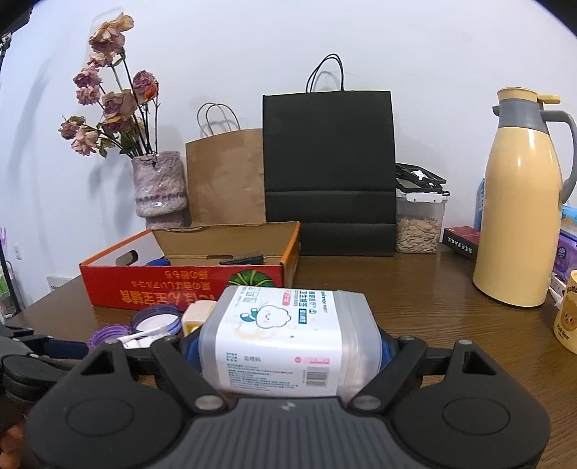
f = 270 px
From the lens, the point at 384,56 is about 46 cm away.
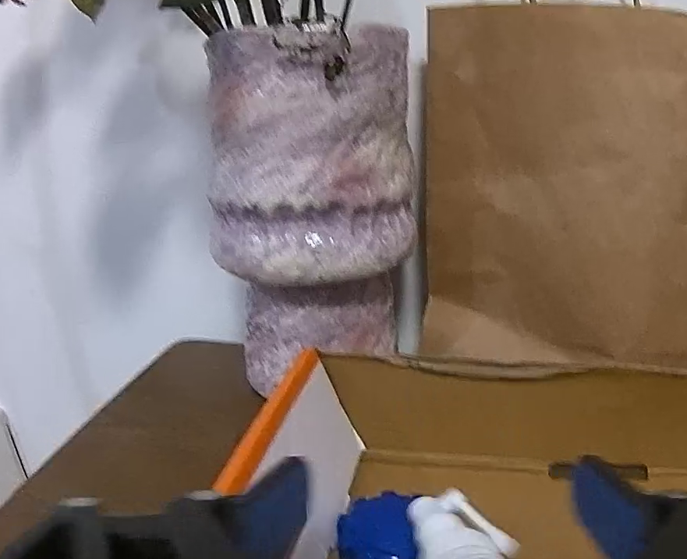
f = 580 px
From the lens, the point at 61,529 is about 8 cm away.
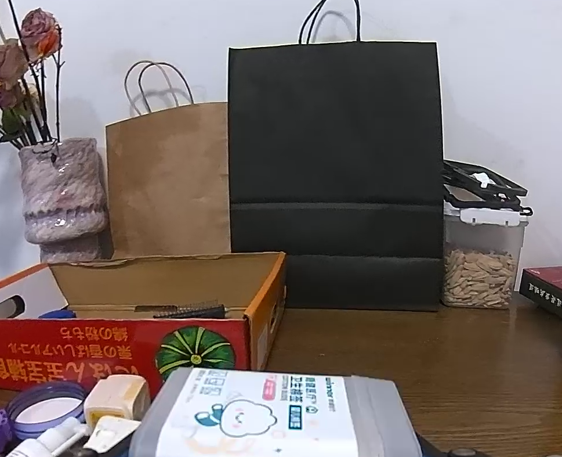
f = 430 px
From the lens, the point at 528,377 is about 31 cm away.
